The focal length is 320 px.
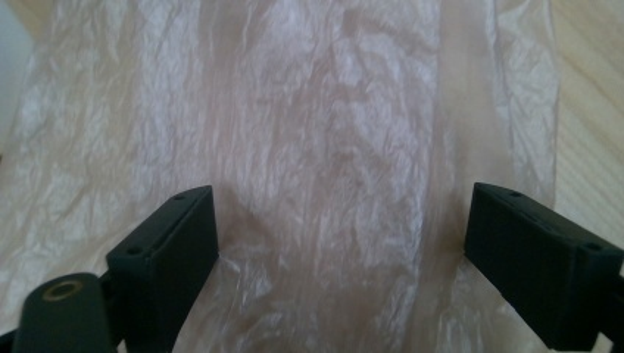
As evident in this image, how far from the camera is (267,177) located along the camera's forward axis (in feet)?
0.348

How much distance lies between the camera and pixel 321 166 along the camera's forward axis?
107mm

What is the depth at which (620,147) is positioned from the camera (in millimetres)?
116
